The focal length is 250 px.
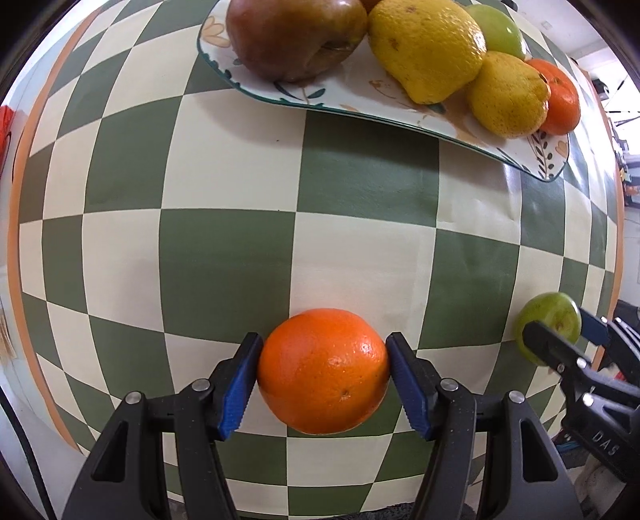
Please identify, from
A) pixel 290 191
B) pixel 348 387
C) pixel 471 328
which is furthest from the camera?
pixel 471 328

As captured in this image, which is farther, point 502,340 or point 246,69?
point 502,340

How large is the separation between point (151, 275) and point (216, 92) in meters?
0.116

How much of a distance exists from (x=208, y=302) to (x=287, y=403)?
0.074 meters

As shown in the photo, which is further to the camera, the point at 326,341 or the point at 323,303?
the point at 323,303

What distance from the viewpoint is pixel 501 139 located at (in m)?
0.109

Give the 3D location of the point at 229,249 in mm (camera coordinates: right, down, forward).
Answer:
(-49, -12, 123)

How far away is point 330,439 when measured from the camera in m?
0.149

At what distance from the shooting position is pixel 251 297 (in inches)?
5.04

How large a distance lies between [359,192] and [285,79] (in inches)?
2.82

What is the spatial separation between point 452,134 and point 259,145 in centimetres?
10.2

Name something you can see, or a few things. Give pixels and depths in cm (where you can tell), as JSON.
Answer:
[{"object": "flowered plate", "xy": [348, 93], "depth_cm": 9.9}, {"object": "red-brown fruit", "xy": [296, 36]}, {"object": "tangerine", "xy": [560, 95]}, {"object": "green apple", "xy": [556, 315]}]

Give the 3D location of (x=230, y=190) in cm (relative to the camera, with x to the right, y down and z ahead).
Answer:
(-4.8, -4.3, 11.8)

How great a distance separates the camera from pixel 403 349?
0.309ft

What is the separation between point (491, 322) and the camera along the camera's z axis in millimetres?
145

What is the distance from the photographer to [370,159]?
0.121 m

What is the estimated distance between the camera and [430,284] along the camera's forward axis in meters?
0.135

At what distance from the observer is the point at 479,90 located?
0.254 ft
